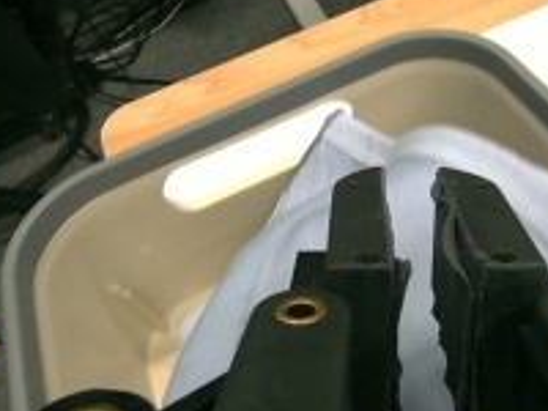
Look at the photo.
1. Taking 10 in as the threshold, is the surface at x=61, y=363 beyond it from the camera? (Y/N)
N.
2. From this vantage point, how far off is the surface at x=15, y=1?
62.6 in.
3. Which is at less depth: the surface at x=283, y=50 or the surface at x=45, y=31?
The surface at x=283, y=50.
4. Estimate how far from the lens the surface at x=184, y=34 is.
66.5 in.
